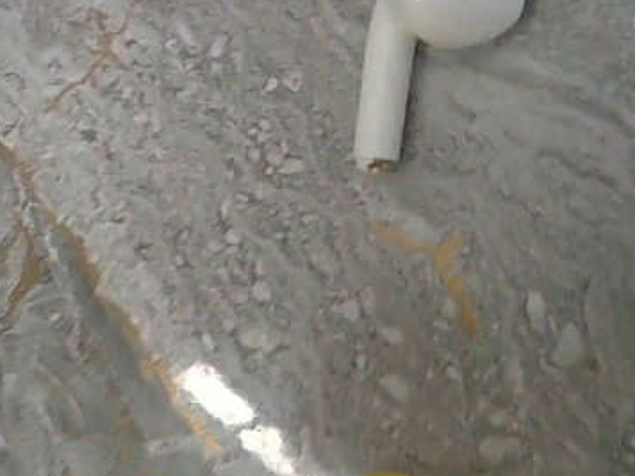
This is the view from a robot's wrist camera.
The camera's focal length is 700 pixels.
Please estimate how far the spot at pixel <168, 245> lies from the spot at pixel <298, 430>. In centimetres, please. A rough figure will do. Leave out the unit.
4
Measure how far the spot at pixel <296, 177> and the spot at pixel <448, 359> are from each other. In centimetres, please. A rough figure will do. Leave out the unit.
3
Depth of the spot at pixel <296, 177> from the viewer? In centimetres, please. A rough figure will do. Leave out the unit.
10
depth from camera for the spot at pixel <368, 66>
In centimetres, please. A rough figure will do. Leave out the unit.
10
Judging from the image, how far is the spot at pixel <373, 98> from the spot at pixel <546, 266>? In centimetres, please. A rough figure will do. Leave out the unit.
3
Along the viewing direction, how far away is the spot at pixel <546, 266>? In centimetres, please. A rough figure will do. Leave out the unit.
9
